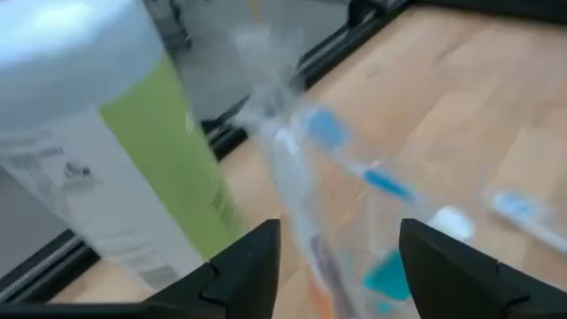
Point (x=181, y=143) lies at roughly 211 mm from the camera.
Point (x=536, y=308) lies at roughly 52 mm from the camera.
Point (x=437, y=114) lies at roughly 383 mm from the camera.
Point (x=531, y=42) lies at roughly 448 mm from the camera.
